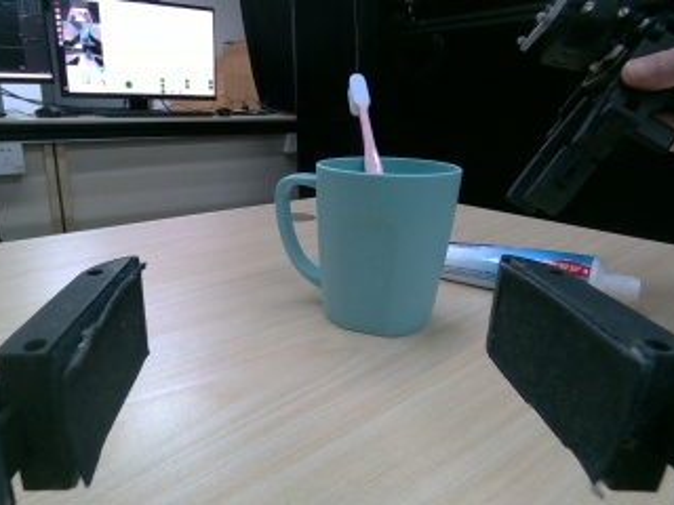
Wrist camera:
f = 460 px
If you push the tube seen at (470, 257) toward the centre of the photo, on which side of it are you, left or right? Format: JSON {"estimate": "right"}
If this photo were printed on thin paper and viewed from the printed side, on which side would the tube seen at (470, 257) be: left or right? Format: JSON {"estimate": "right"}
